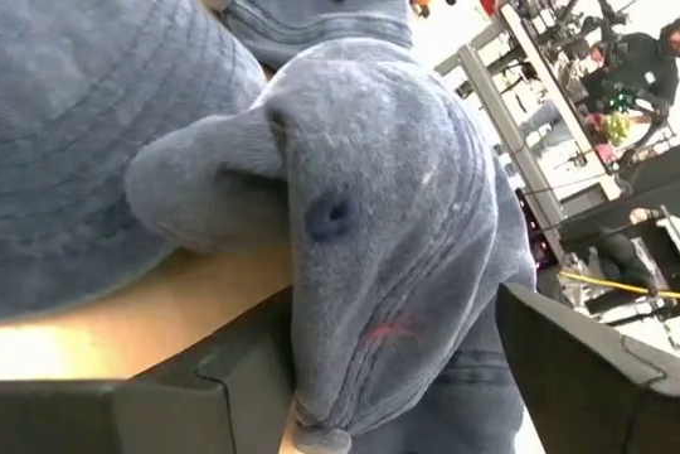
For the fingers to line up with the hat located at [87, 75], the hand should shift 7.2 cm to the left.
